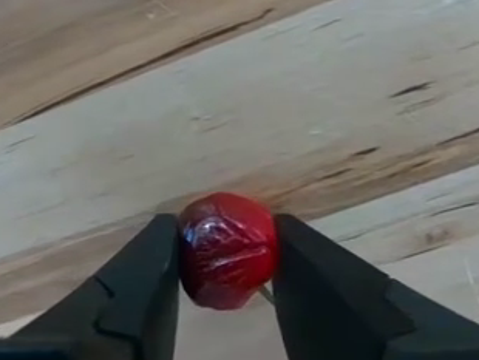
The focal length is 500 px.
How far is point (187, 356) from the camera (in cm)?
12.4
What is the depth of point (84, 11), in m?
0.09
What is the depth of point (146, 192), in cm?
10.3
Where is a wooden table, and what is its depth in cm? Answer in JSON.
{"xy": [0, 56], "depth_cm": 9.0}
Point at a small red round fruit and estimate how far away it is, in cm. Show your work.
Position in the image: (229, 251)
Endpoints: (229, 193), (229, 309)
Size in pixels = 309 - 193 = 116 px
Actual size ≈ 2.2 cm
Depth = focal length · actual size / size in pixels = 500 · 2.2 / 116 = 9.5 cm
